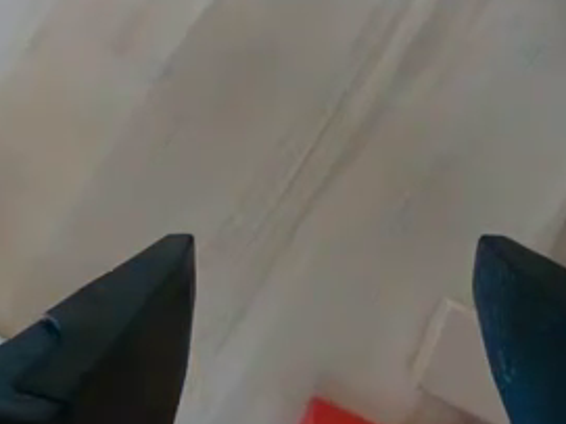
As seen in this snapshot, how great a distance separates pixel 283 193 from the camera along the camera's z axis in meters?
0.228

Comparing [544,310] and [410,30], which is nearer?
[544,310]

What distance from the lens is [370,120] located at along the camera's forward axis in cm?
22.4

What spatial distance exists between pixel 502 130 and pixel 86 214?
14.3 centimetres

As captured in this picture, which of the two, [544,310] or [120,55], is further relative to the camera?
[120,55]

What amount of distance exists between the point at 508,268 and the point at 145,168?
0.519ft

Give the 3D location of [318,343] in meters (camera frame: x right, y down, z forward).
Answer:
(0.012, 0.044, 0.232)

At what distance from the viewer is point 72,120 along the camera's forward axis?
0.230 m

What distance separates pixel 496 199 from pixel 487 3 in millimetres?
65

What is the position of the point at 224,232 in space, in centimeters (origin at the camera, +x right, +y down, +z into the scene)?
(-2.0, 0.7, 23.1)

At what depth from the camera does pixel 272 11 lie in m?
0.222

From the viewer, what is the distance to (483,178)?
223mm

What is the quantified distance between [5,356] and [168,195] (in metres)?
0.165

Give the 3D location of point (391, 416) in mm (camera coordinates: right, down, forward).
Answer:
(36, 68, 233)

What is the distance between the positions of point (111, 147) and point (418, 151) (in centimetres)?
10.4

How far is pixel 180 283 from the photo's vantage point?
0.093 meters

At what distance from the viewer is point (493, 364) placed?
0.102 m

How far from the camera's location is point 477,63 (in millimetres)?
220

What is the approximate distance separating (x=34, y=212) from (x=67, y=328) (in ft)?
0.569

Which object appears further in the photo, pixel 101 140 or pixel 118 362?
pixel 101 140

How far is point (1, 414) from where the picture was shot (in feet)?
0.171
